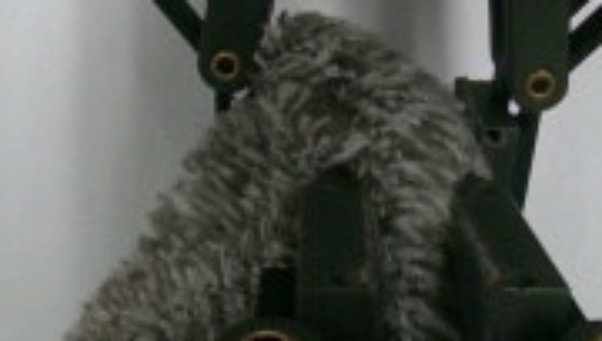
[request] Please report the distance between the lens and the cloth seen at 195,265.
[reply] 100 millimetres
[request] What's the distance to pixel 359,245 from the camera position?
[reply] 81 millimetres
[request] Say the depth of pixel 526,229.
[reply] 84 millimetres
